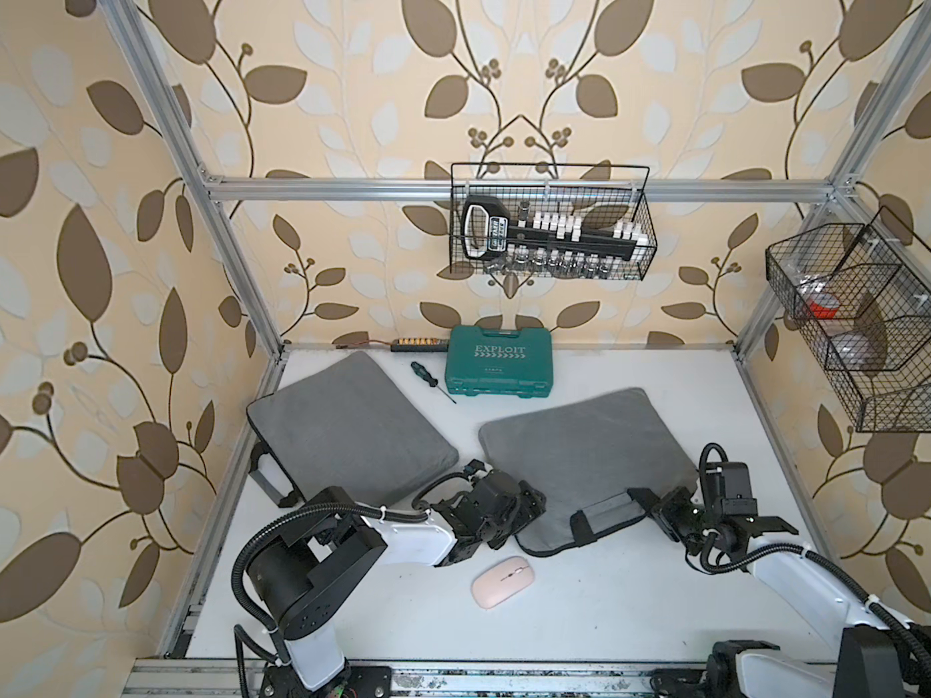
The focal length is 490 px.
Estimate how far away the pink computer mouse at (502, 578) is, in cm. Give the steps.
Real size ≈ 12.2 cm
Edge pixels: (471, 594), (533, 562)
Apparent size = √((533 - 471)² + (594 - 562)²) = 70 px
Distance from the camera = focal length · real size / apparent size = 490 · 12.2 / 70 = 85.4 cm
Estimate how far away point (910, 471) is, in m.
0.800
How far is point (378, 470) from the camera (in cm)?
97.9
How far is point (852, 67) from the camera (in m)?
0.793
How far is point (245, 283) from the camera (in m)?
1.101
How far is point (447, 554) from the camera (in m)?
0.652
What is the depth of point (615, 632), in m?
0.819
